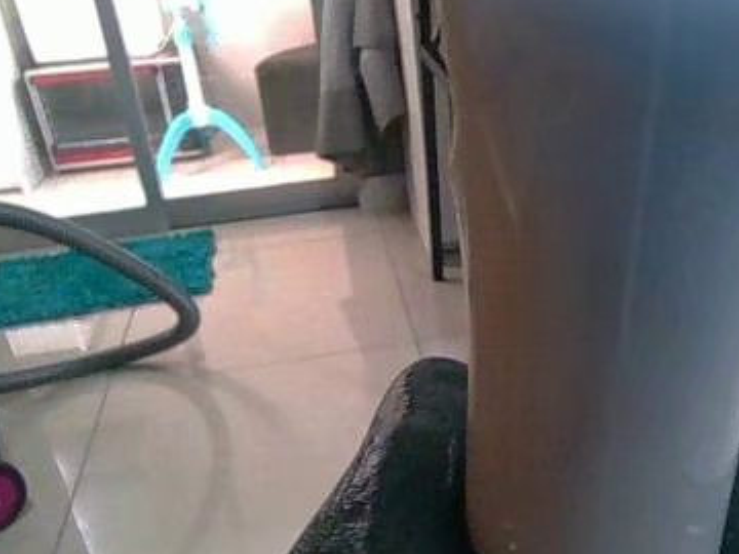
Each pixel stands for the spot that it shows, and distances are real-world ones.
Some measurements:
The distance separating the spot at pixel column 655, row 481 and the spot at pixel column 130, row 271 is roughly 1.21 m.
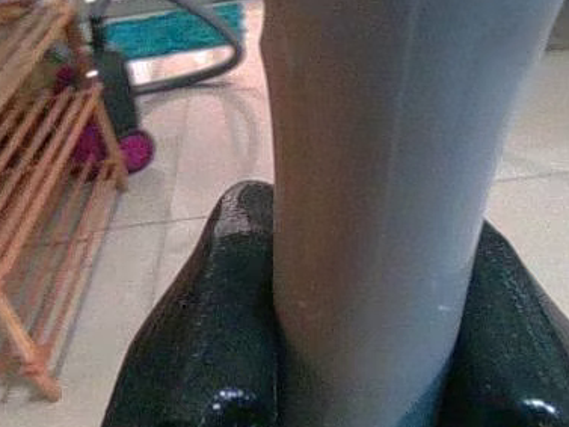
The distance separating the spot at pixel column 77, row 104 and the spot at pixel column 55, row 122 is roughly 0.06 m.
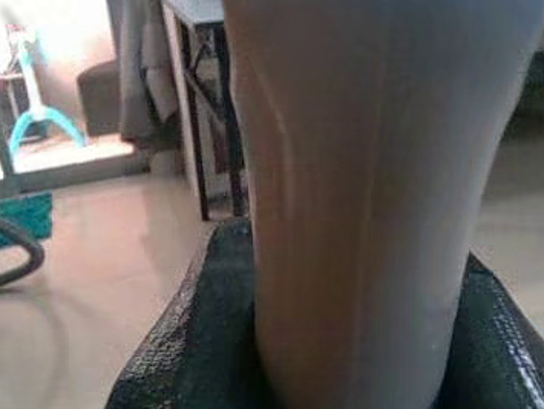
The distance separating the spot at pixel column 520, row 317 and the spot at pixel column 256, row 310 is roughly 0.03 m.
